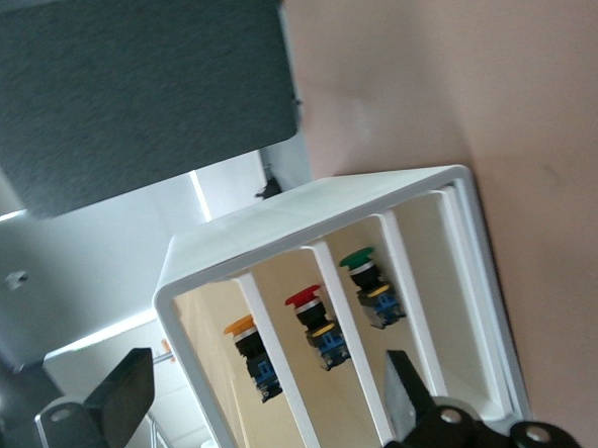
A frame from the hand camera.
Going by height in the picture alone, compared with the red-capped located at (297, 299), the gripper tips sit lower.
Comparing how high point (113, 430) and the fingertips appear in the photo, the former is lower.
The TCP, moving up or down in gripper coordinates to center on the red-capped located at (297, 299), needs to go 0.03 metres down.
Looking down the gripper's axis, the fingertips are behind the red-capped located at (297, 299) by 0.21 metres.
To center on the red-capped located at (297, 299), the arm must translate right.
